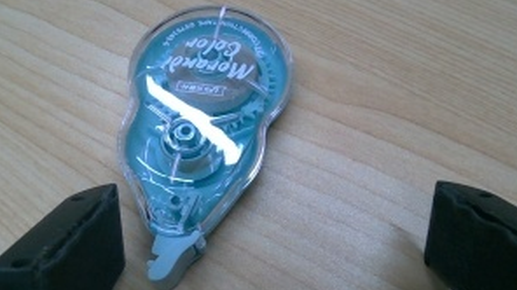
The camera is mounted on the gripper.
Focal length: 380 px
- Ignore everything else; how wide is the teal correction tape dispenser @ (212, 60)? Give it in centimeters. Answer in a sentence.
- The width across the teal correction tape dispenser @ (212, 60) works out to 4.2cm.
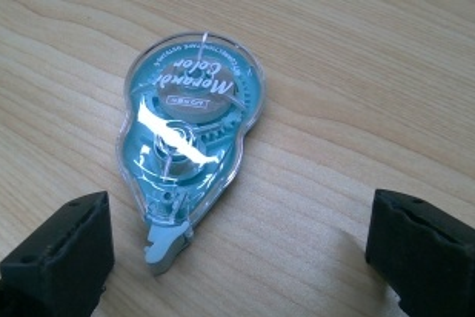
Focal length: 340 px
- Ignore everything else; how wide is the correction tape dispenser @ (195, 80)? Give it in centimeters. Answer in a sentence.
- The width across the correction tape dispenser @ (195, 80) works out to 4.2cm.
